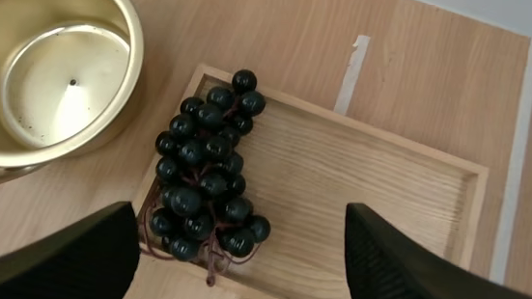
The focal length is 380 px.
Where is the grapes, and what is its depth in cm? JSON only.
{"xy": [208, 167], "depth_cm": 28.2}
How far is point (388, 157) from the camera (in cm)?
32.2
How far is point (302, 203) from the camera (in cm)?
31.1
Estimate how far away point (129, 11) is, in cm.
28.3
